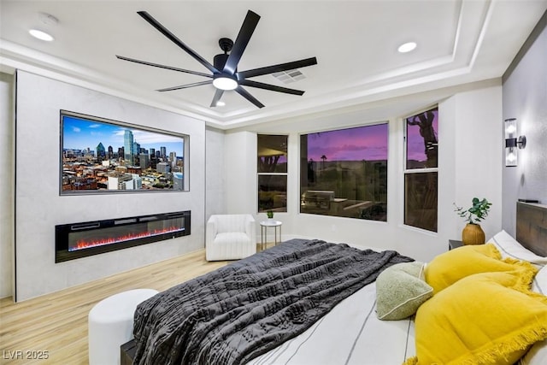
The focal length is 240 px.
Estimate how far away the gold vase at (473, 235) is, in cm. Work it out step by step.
Endpoints: (461, 234), (485, 234)
Physical span: about 25.0 cm
Span in pixels = 485 - 461 = 24 px
Depth = focal length * physical span / span in pixels = 240 * 25.0 / 24 = 250.0 cm
